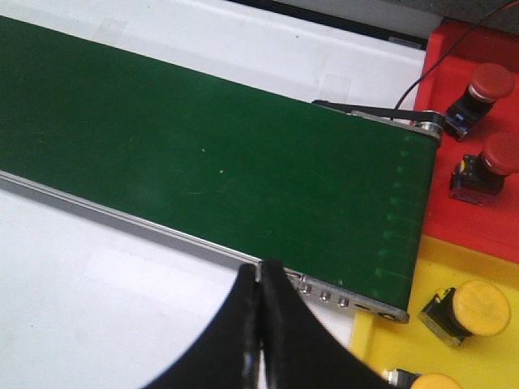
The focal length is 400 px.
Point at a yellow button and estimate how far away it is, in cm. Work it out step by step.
Pixel: (480, 305)
Opposite edges: (463, 326), (499, 290)
Span in the image = sqrt((499 - 463)^2 + (326 - 290)^2) = 51 px
True span ≈ 3.7 cm
Depth = focal length * true span / span in the image = 400 * 3.7 / 51 = 29.0 cm
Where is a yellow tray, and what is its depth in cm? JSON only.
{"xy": [485, 362], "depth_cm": 33.0}
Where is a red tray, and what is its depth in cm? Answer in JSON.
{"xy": [487, 228], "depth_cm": 37.4}
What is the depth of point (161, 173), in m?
0.33
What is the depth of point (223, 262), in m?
0.37
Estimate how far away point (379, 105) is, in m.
0.44
